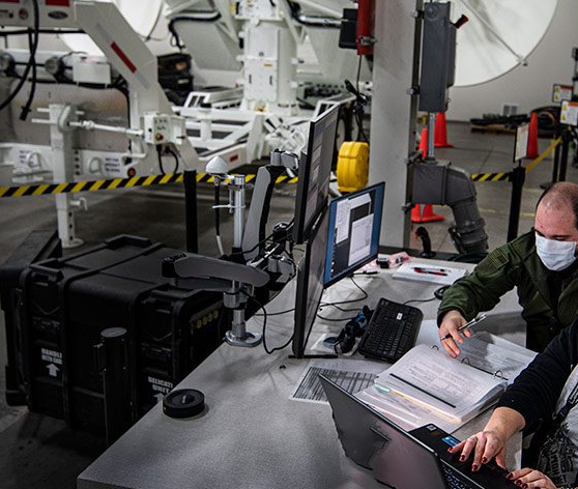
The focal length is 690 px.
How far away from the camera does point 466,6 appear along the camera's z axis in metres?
5.74

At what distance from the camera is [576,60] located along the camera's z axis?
10.7 m

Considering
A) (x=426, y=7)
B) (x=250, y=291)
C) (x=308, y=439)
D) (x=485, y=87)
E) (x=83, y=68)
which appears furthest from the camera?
(x=485, y=87)

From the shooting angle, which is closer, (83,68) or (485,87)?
(83,68)

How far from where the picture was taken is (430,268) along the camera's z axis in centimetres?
315

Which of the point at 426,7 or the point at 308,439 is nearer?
the point at 308,439

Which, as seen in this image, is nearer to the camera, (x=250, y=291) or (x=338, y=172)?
(x=250, y=291)

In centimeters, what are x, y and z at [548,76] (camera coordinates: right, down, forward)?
(535, -347, 1375)

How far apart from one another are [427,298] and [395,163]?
1602mm

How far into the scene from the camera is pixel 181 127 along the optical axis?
5.49 meters

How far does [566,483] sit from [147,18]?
295 inches

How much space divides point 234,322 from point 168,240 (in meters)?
3.83

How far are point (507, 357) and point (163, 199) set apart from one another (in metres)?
5.87

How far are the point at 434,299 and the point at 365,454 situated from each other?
4.27 feet

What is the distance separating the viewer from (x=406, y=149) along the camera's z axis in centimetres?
421

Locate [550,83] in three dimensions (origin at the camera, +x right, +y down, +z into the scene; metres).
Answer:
(5.41, -3.33, 13.79)

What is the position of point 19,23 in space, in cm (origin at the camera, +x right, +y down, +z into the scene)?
(-162, -133, 419)

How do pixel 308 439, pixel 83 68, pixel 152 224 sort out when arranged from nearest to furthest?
pixel 308 439 → pixel 83 68 → pixel 152 224

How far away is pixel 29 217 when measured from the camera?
6868mm

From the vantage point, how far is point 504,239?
631 cm

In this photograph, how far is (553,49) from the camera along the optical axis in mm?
13626

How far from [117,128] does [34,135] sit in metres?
0.71

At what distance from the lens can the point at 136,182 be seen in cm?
532
